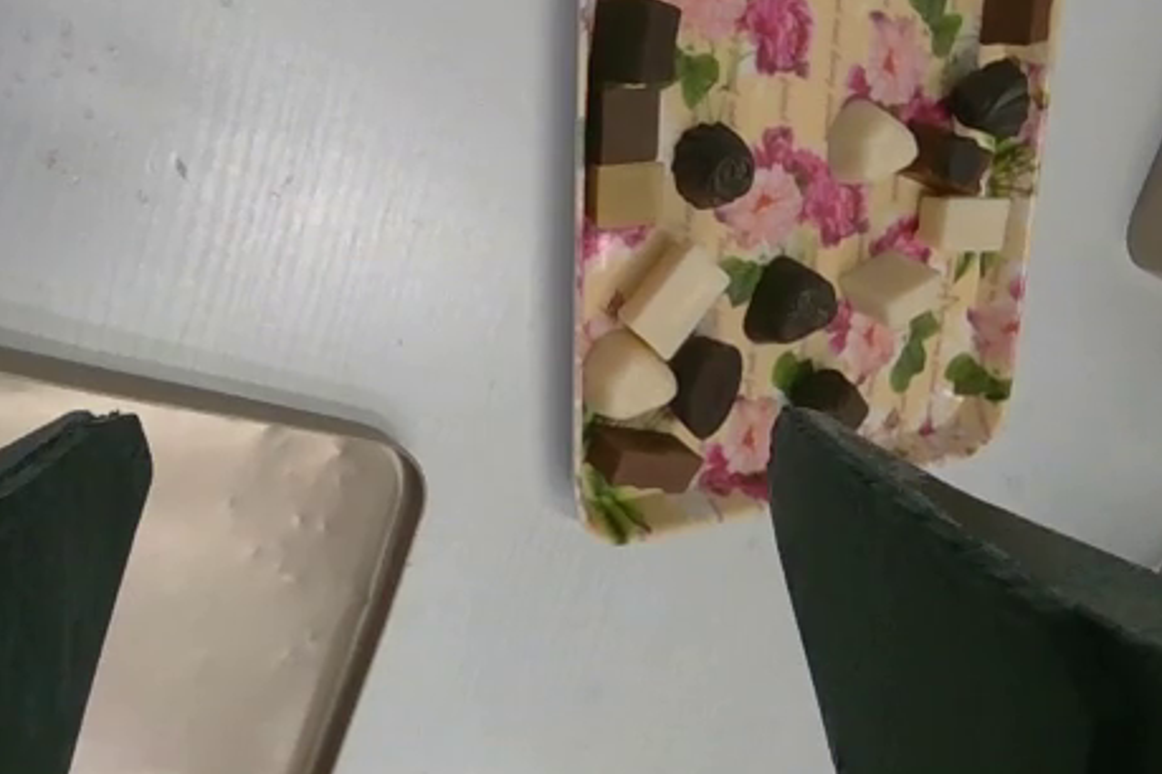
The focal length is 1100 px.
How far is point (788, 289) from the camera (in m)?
0.395
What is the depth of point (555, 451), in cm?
38.9
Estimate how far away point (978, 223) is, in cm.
42.4
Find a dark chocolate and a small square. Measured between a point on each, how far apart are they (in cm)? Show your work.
Dark chocolate: at (796, 299), depth ~ 39.4 cm
Small square: at (634, 21), depth ~ 33.4 cm
Difference in the image plane ~ 10.9 cm
Depth difference = 39.4 - 33.4 = 6.0 cm
Total distance = sqrt(difference in the image plane**2 + depth difference**2) = sqrt(10.9**2 + 6.0**2) = 12.4 cm
